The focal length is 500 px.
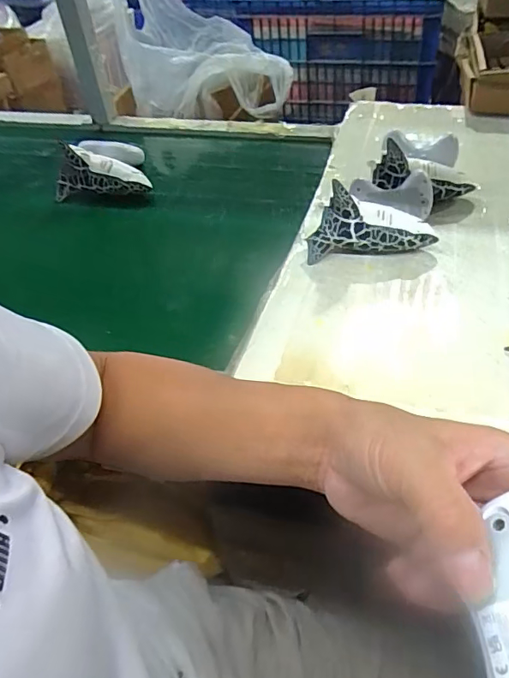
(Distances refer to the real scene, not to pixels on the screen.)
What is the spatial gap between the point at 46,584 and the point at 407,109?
1.02 m

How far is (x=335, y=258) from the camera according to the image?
0.65 metres

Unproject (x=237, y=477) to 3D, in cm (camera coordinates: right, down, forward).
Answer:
(-1.1, 9.6, 35.2)

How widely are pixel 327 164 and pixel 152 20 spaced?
0.73 m

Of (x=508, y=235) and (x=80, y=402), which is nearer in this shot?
(x=80, y=402)

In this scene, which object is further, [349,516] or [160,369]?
[160,369]

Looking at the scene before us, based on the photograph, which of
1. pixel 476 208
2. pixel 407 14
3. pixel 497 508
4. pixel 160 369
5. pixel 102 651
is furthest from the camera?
pixel 407 14

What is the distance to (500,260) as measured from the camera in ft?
1.99

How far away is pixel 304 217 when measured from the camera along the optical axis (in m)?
0.72

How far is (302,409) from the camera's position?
0.31m

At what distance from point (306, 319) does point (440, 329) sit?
5.97 inches

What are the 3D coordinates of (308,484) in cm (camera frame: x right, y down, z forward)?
(3.4, 9.0, 31.2)

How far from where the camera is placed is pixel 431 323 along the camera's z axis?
1.824 ft

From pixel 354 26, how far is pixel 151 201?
1065mm

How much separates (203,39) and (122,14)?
19.3cm

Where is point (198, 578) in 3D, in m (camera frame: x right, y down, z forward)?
(-0.056, 0.246, 0.529)

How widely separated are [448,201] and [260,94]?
0.65 meters

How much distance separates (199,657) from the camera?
0.46m

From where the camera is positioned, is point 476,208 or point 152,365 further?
point 476,208

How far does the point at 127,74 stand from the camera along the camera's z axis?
1.17 m

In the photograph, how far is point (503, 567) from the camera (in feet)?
0.67

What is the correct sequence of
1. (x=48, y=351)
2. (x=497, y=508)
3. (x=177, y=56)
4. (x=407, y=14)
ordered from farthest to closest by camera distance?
(x=407, y=14)
(x=177, y=56)
(x=48, y=351)
(x=497, y=508)

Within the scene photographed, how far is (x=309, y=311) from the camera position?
1.909 ft
